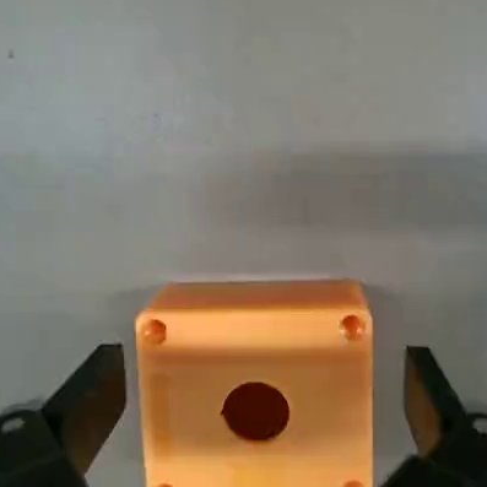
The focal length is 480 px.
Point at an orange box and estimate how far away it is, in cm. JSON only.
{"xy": [254, 383], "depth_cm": 15.7}
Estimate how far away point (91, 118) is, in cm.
17.7
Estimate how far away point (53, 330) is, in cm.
18.5
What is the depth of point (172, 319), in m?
0.154
